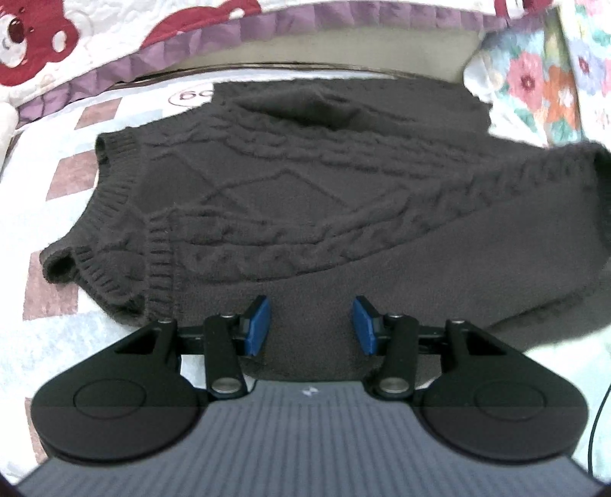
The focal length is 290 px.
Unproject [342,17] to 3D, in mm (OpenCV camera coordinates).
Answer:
(57, -354, 364)

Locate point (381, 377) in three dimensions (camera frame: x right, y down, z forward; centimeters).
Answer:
(1.8, 3.5, 6.4)

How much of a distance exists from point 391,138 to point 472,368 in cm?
28.9

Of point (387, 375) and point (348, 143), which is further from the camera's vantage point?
point (348, 143)

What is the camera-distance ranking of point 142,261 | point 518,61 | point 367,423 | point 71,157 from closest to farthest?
point 367,423 < point 142,261 < point 71,157 < point 518,61

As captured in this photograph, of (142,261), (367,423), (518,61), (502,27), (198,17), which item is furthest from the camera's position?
(518,61)

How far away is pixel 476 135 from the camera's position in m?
0.350

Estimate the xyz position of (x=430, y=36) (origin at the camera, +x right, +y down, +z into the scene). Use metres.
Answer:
(0.244, -0.399, 0.431)

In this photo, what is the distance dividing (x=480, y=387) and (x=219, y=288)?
15.1 cm

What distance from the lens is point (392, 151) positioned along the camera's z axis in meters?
0.289

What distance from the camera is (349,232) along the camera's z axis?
20.1 centimetres

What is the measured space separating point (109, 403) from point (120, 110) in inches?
15.44

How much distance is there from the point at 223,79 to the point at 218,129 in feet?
0.578

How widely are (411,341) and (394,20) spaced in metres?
0.531

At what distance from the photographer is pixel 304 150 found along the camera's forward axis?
26.7 cm

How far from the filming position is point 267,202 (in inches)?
8.88

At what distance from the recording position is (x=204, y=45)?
0.349 meters

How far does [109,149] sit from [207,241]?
0.162 metres

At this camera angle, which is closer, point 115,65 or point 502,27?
point 115,65

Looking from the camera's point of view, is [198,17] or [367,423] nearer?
[367,423]

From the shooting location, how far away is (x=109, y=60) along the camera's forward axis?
0.303 metres

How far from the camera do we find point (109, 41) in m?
0.283

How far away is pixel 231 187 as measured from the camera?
0.748 feet
